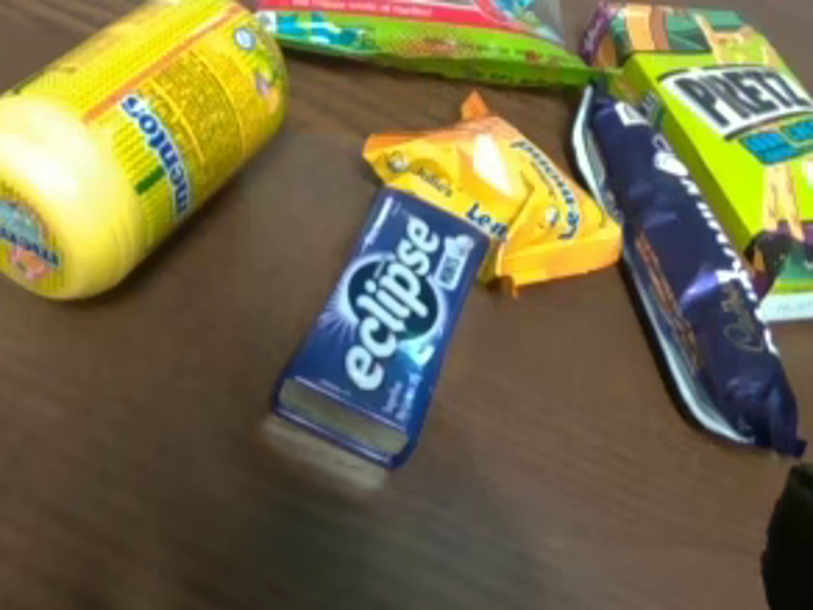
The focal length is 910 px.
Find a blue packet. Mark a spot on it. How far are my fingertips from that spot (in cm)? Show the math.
Where the fingertips would meet: pixel (337, 511), depth ≈ 9.5 cm
Blue packet: pixel (360, 374), depth ≈ 23.6 cm
Ahead = object depth - fingertip depth = 23.6 - 9.5 = 14.1 cm
Right of the fingertips ≈ 0.5 cm
Down from the fingertips ≈ 1.4 cm
Straight-line distance = √(ahead² + right² + down²) = √(14.1² + 0.5² + 1.4²) = 14.2 cm
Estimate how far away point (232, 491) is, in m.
0.230
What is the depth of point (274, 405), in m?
0.249
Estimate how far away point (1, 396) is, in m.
0.231
